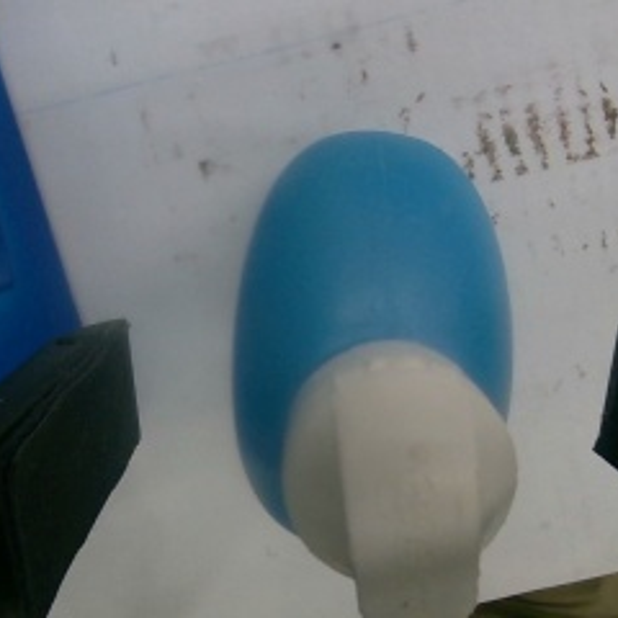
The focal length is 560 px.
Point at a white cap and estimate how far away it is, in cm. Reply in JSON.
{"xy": [400, 457], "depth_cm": 7.1}
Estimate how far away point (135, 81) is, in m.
0.238
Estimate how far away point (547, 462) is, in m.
0.289
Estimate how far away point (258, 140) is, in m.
0.245
